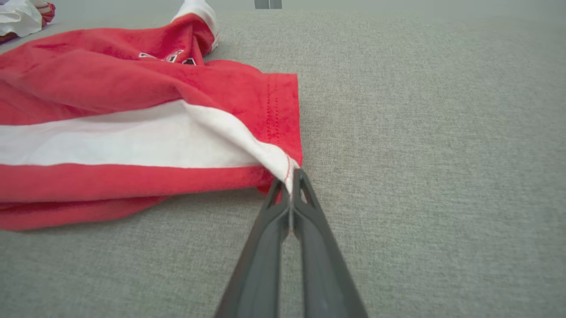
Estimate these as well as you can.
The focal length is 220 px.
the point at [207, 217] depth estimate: 0.126 metres
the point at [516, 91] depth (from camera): 0.174 metres
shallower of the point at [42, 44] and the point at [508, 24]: the point at [42, 44]
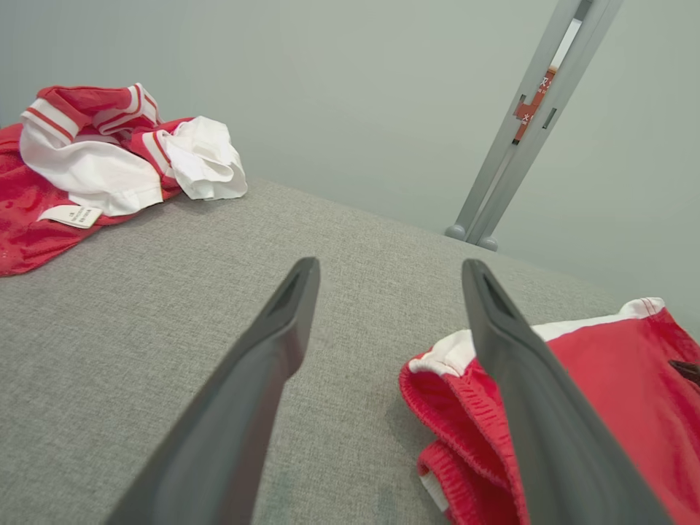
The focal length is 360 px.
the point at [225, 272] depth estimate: 0.263 metres
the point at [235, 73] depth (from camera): 0.618 metres
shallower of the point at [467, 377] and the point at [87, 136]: the point at [467, 377]
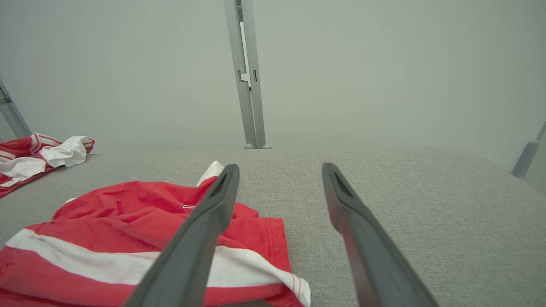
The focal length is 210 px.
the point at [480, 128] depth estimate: 0.678 metres
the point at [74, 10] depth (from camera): 0.631 metres
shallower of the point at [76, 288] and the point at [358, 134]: the point at [76, 288]
